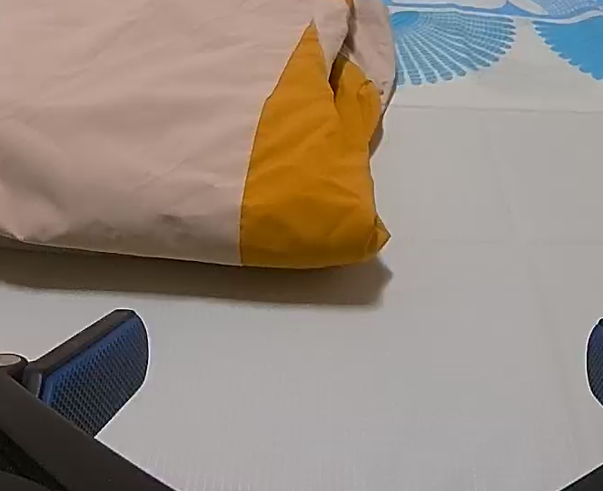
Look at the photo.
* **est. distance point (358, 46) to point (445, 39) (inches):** 4.8
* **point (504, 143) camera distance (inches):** 19.3
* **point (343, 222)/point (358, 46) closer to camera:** point (343, 222)
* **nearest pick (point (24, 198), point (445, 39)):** point (24, 198)
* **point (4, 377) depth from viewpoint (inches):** 3.5
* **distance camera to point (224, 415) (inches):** 12.7
